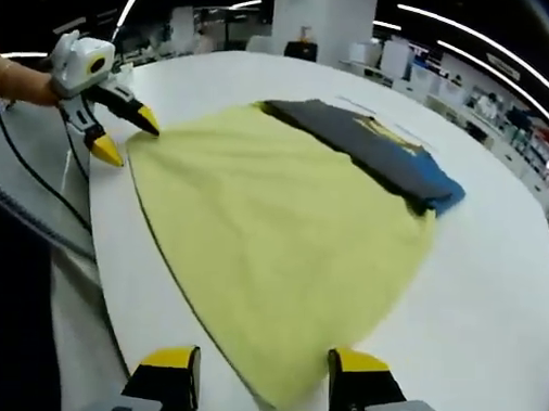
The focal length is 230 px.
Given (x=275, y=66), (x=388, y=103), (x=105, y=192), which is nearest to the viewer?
(x=105, y=192)

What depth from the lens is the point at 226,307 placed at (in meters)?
0.126

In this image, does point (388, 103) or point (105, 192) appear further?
point (388, 103)

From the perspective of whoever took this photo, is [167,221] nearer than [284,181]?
Yes

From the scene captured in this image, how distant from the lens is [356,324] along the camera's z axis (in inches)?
4.72

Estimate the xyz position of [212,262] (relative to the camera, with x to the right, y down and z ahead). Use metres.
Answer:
(-0.042, 0.039, 0.149)

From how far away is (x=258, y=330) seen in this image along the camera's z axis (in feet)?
0.383

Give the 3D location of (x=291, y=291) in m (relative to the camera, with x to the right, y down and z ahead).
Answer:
(0.011, 0.053, 0.136)

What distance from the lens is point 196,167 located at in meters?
0.231

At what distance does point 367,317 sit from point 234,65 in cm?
99.2

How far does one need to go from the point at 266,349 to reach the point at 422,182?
0.853 feet

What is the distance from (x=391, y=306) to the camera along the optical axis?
13.0 centimetres

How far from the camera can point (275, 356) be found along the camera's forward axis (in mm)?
106

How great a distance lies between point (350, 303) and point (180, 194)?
0.169 m

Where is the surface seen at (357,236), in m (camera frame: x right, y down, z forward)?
(0.066, 0.023, 0.172)

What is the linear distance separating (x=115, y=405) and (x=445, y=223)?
28.8cm

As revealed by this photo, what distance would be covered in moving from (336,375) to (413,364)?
0.077 metres

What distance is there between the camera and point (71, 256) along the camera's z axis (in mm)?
135

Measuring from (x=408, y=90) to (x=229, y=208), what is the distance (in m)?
2.471

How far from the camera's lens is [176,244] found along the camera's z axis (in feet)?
0.522

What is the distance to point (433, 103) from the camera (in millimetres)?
1832

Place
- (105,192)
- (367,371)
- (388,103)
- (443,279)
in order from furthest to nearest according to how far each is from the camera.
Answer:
(388,103) > (105,192) > (443,279) > (367,371)

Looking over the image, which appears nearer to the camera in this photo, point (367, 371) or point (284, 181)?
point (367, 371)
